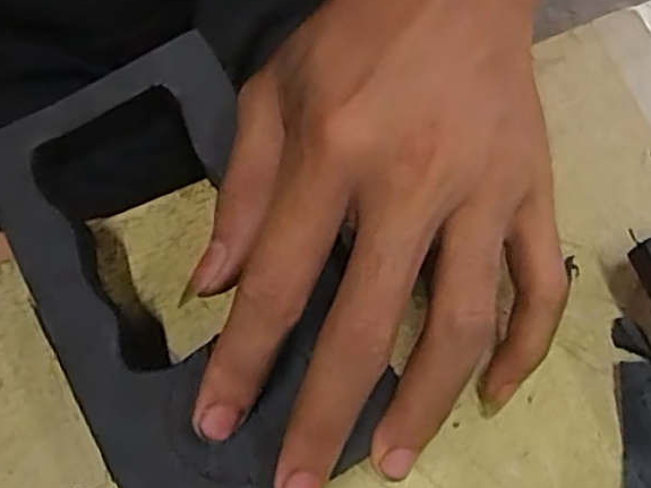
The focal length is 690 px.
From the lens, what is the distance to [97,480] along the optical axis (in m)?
0.224

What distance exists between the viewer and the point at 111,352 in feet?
0.690

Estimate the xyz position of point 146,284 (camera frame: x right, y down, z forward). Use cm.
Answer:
(-5.7, 1.3, 23.8)

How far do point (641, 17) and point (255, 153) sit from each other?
0.154 m

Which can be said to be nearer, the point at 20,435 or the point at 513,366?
the point at 513,366

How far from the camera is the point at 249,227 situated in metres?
0.196

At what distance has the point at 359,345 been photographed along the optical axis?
16.8 cm

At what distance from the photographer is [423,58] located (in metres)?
0.189

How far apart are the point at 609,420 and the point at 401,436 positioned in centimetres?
7.0

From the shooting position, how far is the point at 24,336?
0.236 meters

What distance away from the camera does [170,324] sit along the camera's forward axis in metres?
0.233

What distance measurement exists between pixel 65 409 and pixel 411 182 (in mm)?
131

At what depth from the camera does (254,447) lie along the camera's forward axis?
199mm

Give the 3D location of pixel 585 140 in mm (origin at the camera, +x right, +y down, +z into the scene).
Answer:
(92, -36, 233)

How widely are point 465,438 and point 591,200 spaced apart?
8.8cm

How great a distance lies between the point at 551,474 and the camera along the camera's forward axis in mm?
204

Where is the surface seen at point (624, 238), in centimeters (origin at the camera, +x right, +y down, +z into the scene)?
(9.8, -0.2, 21.8)

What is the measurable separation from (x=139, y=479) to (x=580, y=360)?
5.19 inches

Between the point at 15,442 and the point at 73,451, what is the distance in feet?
0.061

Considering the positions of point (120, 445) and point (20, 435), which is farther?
point (20, 435)
